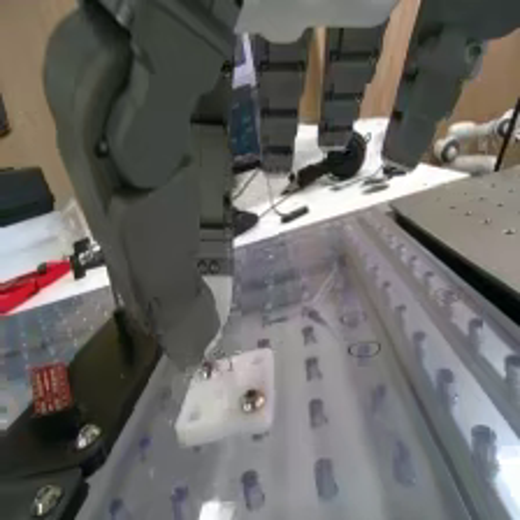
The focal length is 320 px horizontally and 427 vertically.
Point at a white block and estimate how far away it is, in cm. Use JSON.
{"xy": [221, 416], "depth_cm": 12.7}
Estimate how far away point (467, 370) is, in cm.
12.1
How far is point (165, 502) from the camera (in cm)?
11.0
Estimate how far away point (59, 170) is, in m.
2.803
